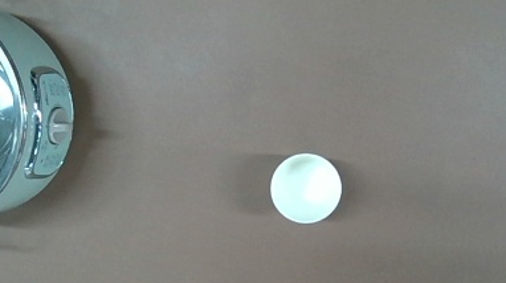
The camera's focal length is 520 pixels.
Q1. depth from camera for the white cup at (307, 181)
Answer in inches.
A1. Approximately 23.9 inches.

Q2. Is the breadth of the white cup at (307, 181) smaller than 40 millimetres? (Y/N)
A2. N.

